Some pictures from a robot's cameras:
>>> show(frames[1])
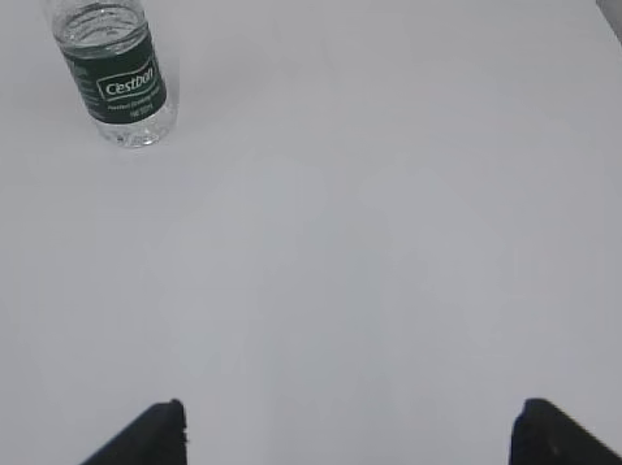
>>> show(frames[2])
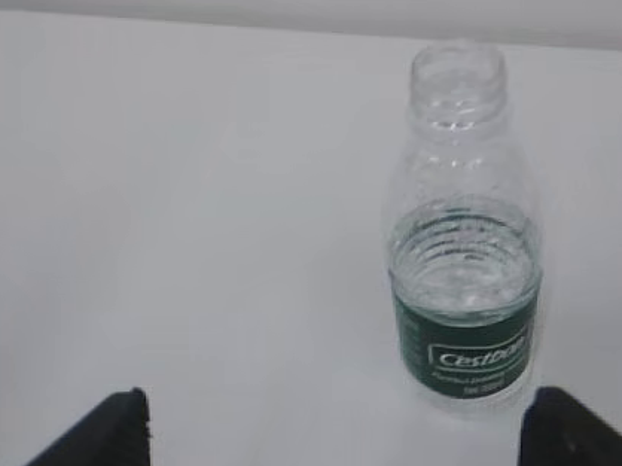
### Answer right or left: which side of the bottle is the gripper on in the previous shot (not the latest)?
right

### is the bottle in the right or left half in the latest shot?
right

